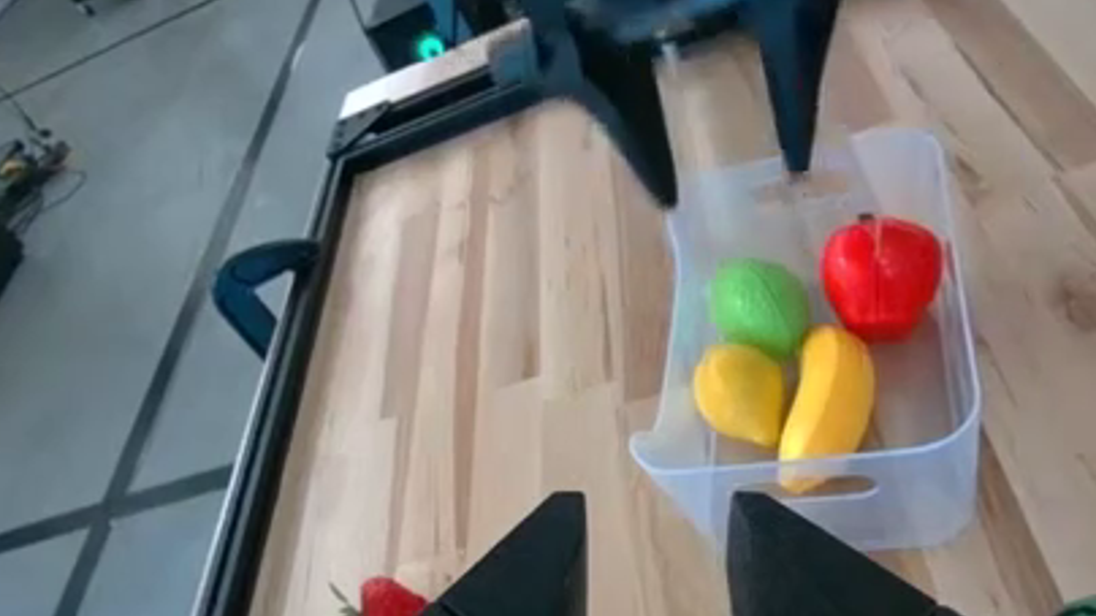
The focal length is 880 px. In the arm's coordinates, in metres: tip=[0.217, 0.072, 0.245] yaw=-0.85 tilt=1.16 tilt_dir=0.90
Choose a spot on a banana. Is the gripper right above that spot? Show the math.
Banana: at (836, 381)
Where the gripper would land: below the image
Error right in the image ≈ 0.019 m
Error up in the image ≈ 0.220 m
Image right, in the arm's axes = (cos(yaw), sin(yaw)) = (cos(-0.85), sin(-0.85)) = (0.660, -0.751)
Image up, in the arm's axes = (-sin(yaw), cos(yaw)) = (0.751, 0.660)
Move = error right * image right + error up * image up = 0.019 * (0.660, -0.751) + 0.220 * (0.751, 0.660) = (0.178, 0.131) m
Target = tip + move = (0.217, 0.072) + (0.178, 0.131) = (0.395, 0.203) m
Length of the move = sqrt(0.178^2 + 0.131^2) = 0.221 m
Lined up (within 0.02 m)? 0.221 >= 0.02, so no
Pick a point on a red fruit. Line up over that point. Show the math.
Red fruit: at (885, 251)
Where the gripper would land: below the image
Error right in the image ≈ 0.057 m
Error up in the image ≈ 0.268 m
Image right, in the arm's axes = (cos(yaw), sin(yaw)) = (cos(-0.85), sin(-0.85)) = (0.660, -0.751)
Image up, in the arm's axes = (-sin(yaw), cos(yaw)) = (0.751, 0.660)
Move = error right * image right + error up * image up = 0.057 * (0.660, -0.751) + 0.268 * (0.751, 0.660) = (0.239, 0.134) m
Target = tip + move = (0.217, 0.072) + (0.239, 0.134) = (0.456, 0.206) m
Length of the move = sqrt(0.239^2 + 0.134^2) = 0.274 m
Lined up before moving (within 0.02 m)? 0.274 >= 0.02, so no
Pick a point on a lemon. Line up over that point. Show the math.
Lemon: at (739, 381)
Where the gripper would land: below the image
Error right in the image ≈ -0.025 m
Error up in the image ≈ 0.236 m
Image right, in the arm's axes = (cos(yaw), sin(yaw)) = (cos(-0.85), sin(-0.85)) = (0.660, -0.751)
Image up, in the arm's axes = (-sin(yaw), cos(yaw)) = (0.751, 0.660)
Move = error right * image right + error up * image up = -0.025 * (0.660, -0.751) + 0.236 * (0.751, 0.660) = (0.161, 0.175) m
Target = tip + move = (0.217, 0.072) + (0.161, 0.175) = (0.378, 0.247) m
Length of the move = sqrt(0.161^2 + 0.175^2) = 0.238 m
Lined up before moving (within 0.02 m)? 0.238 >= 0.02, so no
